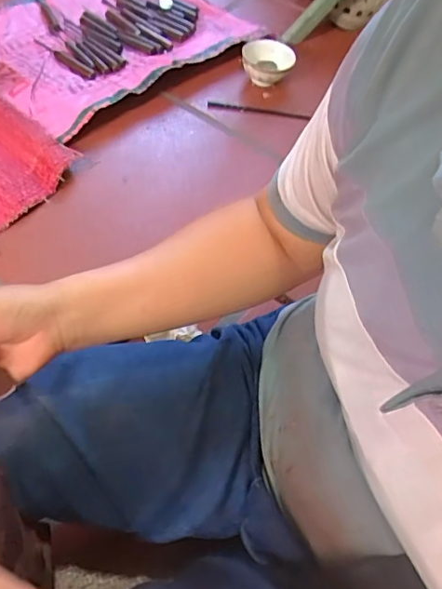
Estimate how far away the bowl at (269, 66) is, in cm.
107.0
